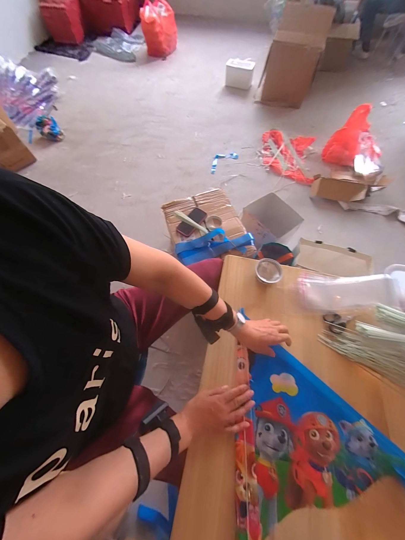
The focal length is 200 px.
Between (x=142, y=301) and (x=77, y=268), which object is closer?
(x=77, y=268)

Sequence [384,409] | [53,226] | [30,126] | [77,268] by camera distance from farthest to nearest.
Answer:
[30,126]
[384,409]
[77,268]
[53,226]

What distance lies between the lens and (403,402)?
1.736 feet

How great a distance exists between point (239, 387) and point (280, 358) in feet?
0.456

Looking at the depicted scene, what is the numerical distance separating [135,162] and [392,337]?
6.379 ft

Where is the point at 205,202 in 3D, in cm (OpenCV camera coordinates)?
(1.8, -36.7, 110.4)

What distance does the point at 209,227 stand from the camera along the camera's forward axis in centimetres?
101.7

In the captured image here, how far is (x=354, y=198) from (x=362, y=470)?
1.560 m

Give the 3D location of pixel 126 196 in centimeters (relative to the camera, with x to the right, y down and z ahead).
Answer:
(-59.1, -57.0, 157.6)

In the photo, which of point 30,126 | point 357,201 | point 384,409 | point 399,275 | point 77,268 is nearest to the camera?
point 77,268

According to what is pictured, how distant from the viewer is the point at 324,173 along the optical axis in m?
1.642

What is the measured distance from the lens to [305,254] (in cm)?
111.7

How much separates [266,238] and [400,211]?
1143mm

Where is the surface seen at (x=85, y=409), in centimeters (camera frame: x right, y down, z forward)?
(-16.9, 20.1, 29.4)

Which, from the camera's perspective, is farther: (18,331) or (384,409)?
(384,409)

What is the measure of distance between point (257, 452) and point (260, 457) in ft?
0.043

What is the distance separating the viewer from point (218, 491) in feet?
1.487

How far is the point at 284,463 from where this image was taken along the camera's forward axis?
47.2 cm

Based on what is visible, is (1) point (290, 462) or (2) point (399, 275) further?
(2) point (399, 275)

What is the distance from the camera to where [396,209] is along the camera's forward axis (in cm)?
148.2

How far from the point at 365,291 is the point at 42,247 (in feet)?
2.475

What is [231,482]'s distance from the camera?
45.8 centimetres

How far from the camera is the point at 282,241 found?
1.126 metres
